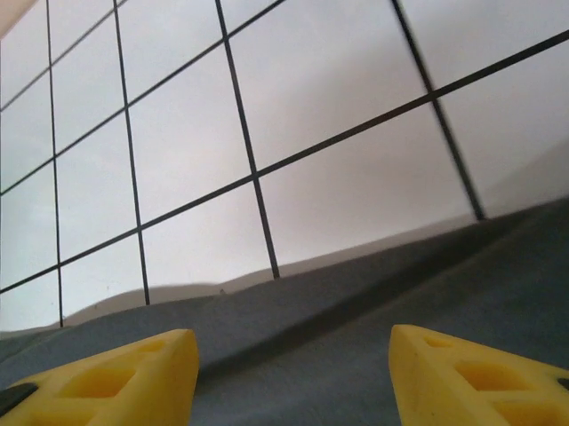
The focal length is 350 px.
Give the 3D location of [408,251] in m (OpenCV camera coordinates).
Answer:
(0.054, 0.015, 0.152)

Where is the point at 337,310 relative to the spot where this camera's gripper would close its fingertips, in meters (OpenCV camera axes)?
(0.023, 0.009, 0.070)

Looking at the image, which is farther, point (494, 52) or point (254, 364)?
point (254, 364)

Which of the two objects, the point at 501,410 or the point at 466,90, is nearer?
the point at 501,410

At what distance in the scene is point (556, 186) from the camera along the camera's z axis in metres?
0.131

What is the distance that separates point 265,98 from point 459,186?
118 mm

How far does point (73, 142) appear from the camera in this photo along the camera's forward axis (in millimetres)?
302

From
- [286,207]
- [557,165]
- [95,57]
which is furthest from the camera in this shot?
[95,57]

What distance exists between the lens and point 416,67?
164mm

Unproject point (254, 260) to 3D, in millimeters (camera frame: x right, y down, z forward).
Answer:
(-16, 24, 193)

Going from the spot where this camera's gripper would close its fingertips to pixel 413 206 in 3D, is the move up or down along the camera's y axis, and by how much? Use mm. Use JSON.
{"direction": "up", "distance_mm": 39}

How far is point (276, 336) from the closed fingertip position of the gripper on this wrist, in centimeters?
8.8

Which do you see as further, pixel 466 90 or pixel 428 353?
pixel 466 90

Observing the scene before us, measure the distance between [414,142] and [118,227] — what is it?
0.208 m

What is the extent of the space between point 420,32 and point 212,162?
0.438ft

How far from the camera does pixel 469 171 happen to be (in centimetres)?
14.7

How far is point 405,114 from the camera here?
0.537ft

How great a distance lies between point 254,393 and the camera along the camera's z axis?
0.179 m

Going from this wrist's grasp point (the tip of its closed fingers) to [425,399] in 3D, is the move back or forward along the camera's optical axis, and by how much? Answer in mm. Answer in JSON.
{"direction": "back", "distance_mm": 22}

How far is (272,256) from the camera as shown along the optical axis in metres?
0.188

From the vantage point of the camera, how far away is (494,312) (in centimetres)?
13.4

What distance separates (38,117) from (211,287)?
0.273m

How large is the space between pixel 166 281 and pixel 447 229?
6.57 inches

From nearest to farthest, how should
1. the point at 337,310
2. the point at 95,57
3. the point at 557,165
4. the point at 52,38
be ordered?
the point at 557,165
the point at 337,310
the point at 95,57
the point at 52,38

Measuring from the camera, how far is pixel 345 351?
0.524 feet

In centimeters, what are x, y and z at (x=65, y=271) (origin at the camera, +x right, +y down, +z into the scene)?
(-17.7, 4.4, 28.1)

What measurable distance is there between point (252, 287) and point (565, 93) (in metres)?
0.160
